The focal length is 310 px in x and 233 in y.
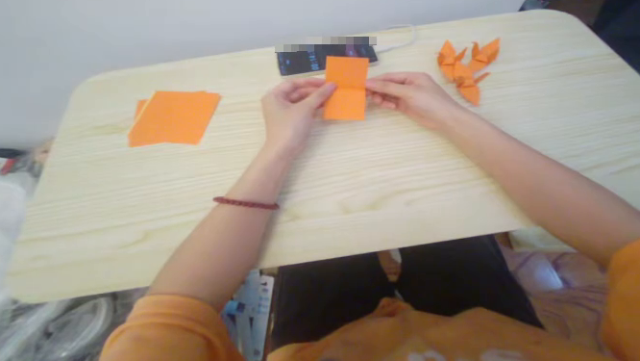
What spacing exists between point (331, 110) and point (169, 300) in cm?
26.8

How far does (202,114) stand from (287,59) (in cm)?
15.9

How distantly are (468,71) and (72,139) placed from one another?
548 millimetres

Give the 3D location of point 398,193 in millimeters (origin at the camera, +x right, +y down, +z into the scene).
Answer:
(86, 17, 347)

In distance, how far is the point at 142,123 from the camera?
42.3 cm

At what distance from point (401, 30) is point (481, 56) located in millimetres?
134

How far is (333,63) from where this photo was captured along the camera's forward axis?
1.039 ft

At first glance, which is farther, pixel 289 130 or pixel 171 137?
pixel 171 137

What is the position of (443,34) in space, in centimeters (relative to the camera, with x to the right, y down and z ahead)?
(18.1, -27.9, 38.4)

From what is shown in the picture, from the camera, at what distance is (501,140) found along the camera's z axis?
0.955ft

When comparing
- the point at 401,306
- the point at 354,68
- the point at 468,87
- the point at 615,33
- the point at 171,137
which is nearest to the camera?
the point at 354,68

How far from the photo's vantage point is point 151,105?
0.431 metres

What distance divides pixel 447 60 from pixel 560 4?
116.4 cm

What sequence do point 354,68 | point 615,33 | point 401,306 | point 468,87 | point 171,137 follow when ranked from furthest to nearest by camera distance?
point 615,33 → point 401,306 → point 171,137 → point 468,87 → point 354,68

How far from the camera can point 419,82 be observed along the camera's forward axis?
1.029ft

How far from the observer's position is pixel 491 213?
330 millimetres

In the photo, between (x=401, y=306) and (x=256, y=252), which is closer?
(x=256, y=252)

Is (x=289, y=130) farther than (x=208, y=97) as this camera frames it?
No

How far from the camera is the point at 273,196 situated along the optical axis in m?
0.335

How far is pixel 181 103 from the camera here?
0.425 metres

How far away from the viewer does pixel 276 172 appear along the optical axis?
329 millimetres

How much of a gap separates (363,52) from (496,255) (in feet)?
1.415

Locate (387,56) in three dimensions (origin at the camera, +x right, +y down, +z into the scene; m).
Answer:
(0.097, -0.235, 0.393)
